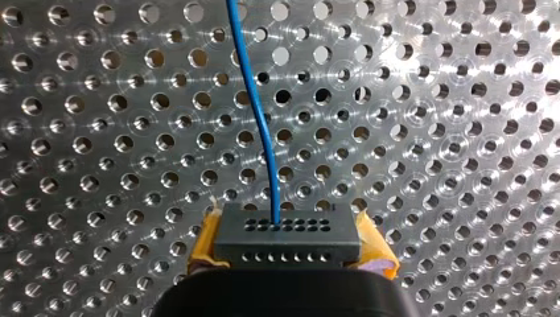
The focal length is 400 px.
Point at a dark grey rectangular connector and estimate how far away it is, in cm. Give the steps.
Position in the image: (313, 239)
Endpoints: (217, 235), (357, 235)
Apparent size = 357 - 217 = 140 px
Physical size: about 4.3 cm
Depth = focal length * physical size / apparent size = 400 * 4.3 / 140 = 12.3 cm
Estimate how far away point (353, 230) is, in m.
0.123
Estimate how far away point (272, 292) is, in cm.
8.3
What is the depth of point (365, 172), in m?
0.216
